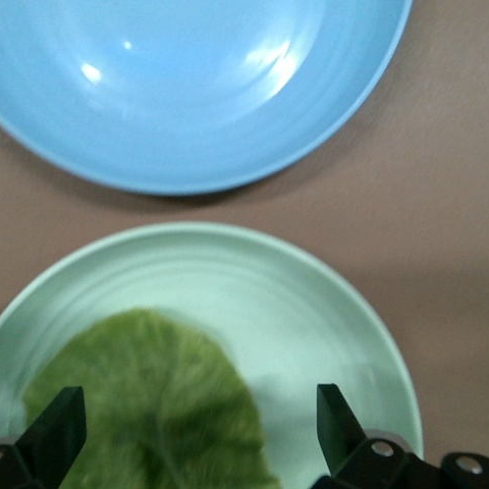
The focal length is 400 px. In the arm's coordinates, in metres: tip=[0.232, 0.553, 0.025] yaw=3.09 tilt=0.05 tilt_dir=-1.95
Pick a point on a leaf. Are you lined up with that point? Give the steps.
Leaf: pixel (174, 423)
Where the gripper would land: (202, 380)
Error right in the image ≈ -0.012 m
Error up in the image ≈ -0.018 m
Image right, in the arm's axes = (cos(yaw), sin(yaw)) = (cos(3.09), sin(3.09)) = (-0.999, 0.052)
Image up, in the arm's axes = (-sin(yaw), cos(yaw)) = (-0.052, -0.999)
Move = error right × image right + error up × image up = -0.012 × (-0.999, 0.052) + (-0.018) × (-0.052, -0.999) = (0.013, 0.017) m
New position = tip + move = (0.232, 0.553) + (0.013, 0.017) = (0.245, 0.570) m
Length of the move = √(0.013² + 0.017²) = 0.021 m
Lined up (within 0.02 m)? 0.021 ≥ 0.02, so no
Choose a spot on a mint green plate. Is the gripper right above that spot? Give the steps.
Mint green plate: pixel (293, 326)
Where the gripper would land: (202, 380)
Error right in the image ≈ 0.042 m
Error up in the image ≈ 0.022 m
Image right, in the arm's axes = (cos(yaw), sin(yaw)) = (cos(3.09), sin(3.09)) = (-0.999, 0.052)
Image up, in the arm's axes = (-sin(yaw), cos(yaw)) = (-0.052, -0.999)
Move = error right × image right + error up × image up = 0.042 × (-0.999, 0.052) + 0.022 × (-0.052, -0.999) = (-0.043, -0.020) m
New position = tip + move = (0.232, 0.553) + (-0.043, -0.020) = (0.189, 0.533) m
Length of the move = √((-0.043)² + (-0.020)²) = 0.047 m
Lined up (within 0.02 m)? 0.047 ≥ 0.02, so no
